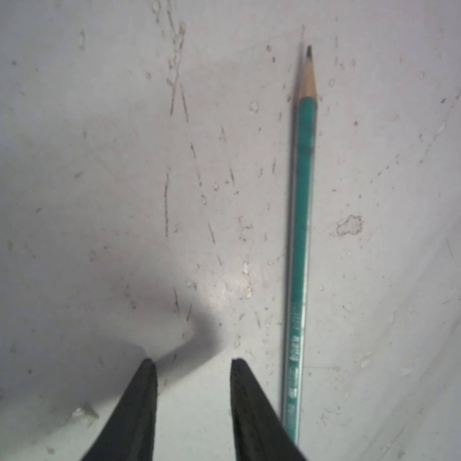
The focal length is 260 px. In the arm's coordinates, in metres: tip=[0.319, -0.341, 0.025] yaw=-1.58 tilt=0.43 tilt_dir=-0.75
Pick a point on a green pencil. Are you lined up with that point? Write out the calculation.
Green pencil: at (309, 97)
Where the gripper would land: (192, 360)
Error right in the image ≈ 0.044 m
Error up in the image ≈ 0.094 m
Image right, in the arm's axes = (cos(yaw), sin(yaw)) = (cos(-1.58), sin(-1.58)) = (-0.009, -1.000)
Image up, in the arm's axes = (-sin(yaw), cos(yaw)) = (1.000, -0.009)
Move = error right × image right + error up × image up = 0.044 × (-0.009, -1.000) + 0.094 × (1.000, -0.009) = (0.094, -0.045) m
Goal = tip + move = (0.319, -0.341) + (0.094, -0.045) = (0.413, -0.386) m
Length of the move = √(0.094² + (-0.045)²) = 0.104 m
Lined up (within 0.02 m)? 0.104 ≥ 0.02, so no
